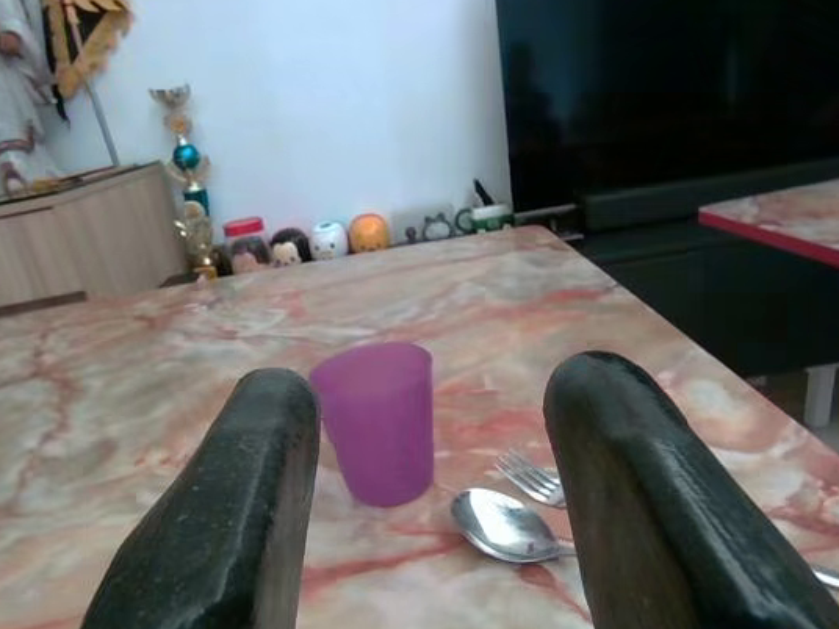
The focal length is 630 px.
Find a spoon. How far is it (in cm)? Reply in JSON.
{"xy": [504, 526], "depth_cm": 32.0}
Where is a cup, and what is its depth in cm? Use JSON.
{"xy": [374, 420], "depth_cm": 34.6}
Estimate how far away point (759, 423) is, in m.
0.395
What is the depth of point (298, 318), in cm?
75.9
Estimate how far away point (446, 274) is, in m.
0.823
